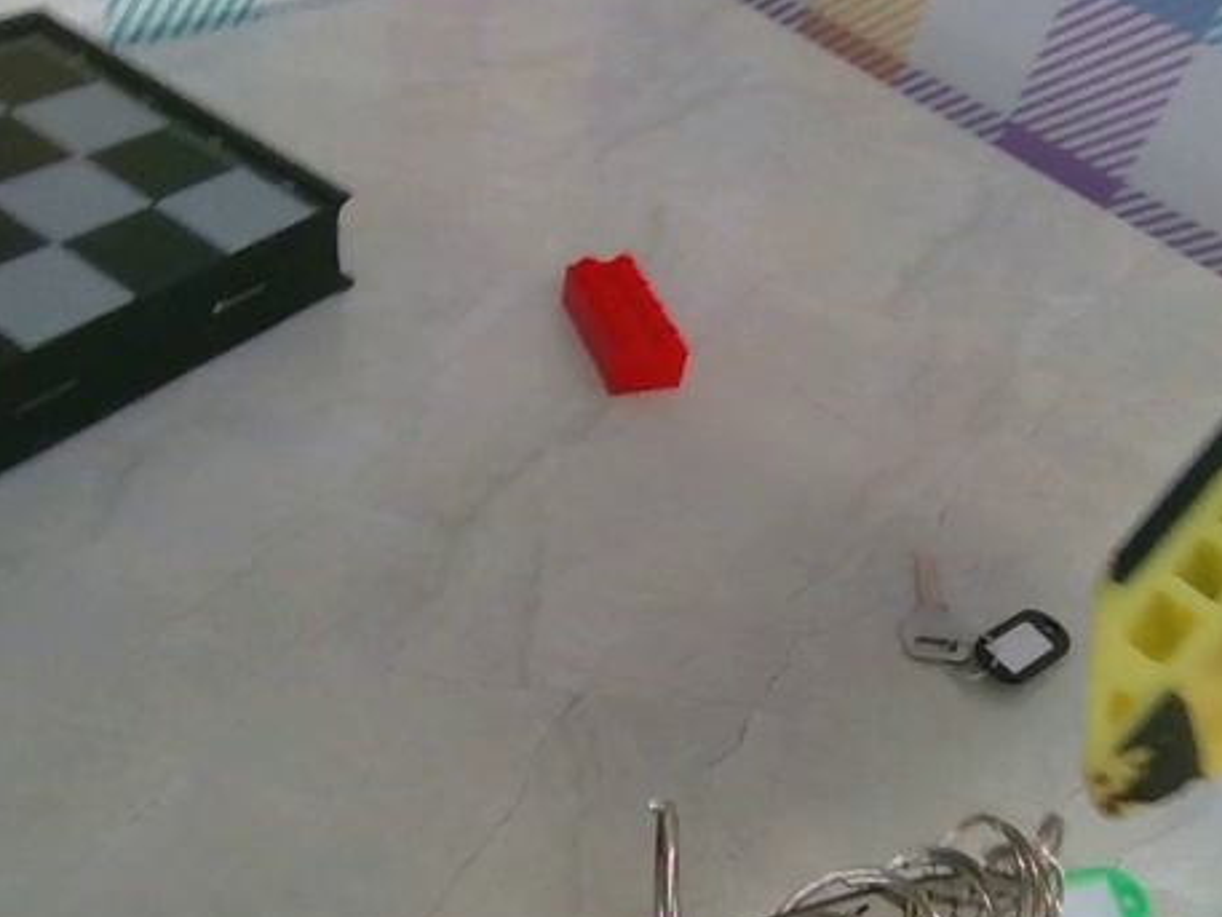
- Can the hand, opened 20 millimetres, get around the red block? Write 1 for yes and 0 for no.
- 0
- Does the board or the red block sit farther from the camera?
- The red block.
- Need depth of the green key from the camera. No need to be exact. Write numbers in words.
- Three hundred nineteen millimetres.
